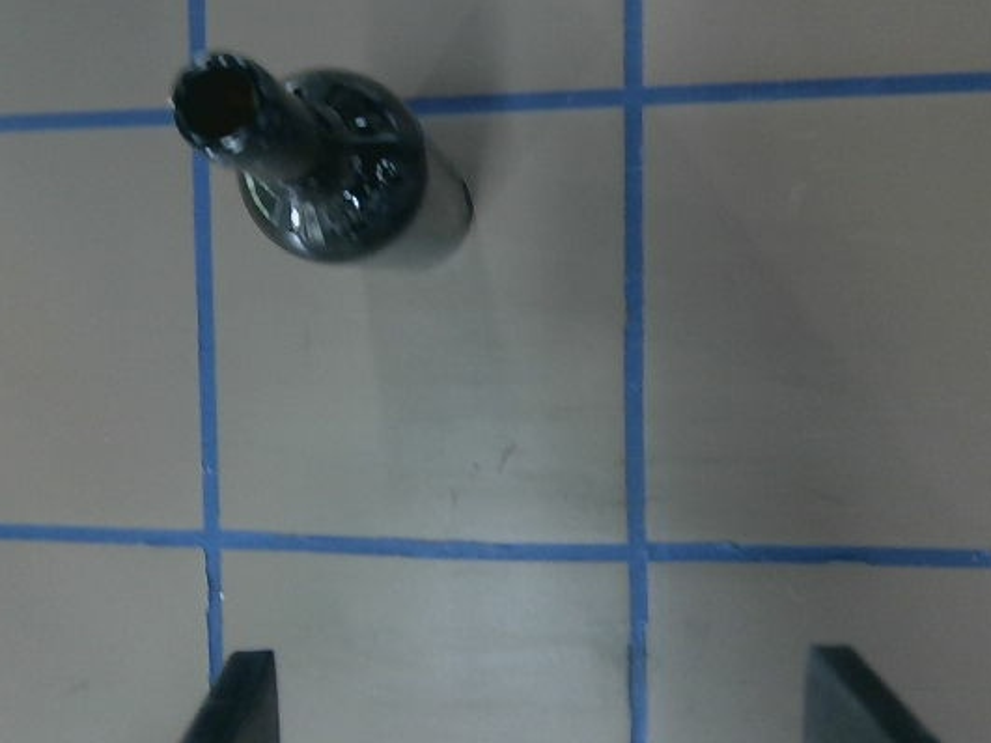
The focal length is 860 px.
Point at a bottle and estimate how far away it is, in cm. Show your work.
Pixel: (344, 182)
Opposite edges: (251, 215), (394, 95)
Apparent size = sqrt((394 - 251)^2 + (215 - 95)^2) = 187 px
Physical size ≈ 6.7 cm
Distance = focal length * physical size / apparent size = 860 * 6.7 / 187 = 30.8 cm
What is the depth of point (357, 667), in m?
0.49
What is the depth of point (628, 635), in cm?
47.1
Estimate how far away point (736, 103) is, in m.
0.45
